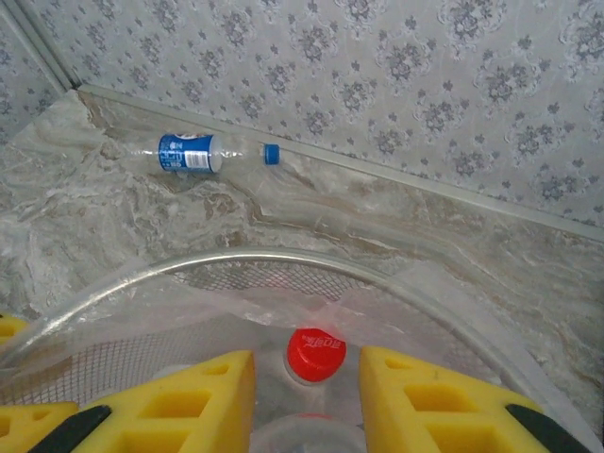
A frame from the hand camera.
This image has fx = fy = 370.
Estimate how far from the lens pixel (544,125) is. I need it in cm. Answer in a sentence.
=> From the viewpoint of this photo, pixel (544,125) is 42.6cm away.
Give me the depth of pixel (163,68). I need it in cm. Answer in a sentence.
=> Pixel (163,68) lies at roughly 61.7cm from the camera.
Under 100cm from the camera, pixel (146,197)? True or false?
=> true
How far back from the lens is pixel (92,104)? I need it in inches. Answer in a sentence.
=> In camera coordinates, pixel (92,104) has a depth of 27.0in.
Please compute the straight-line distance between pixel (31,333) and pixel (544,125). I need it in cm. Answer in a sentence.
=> distance from pixel (31,333) to pixel (544,125) is roughly 50.7cm
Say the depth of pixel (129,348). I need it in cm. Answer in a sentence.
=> Pixel (129,348) sits 18.8cm from the camera.
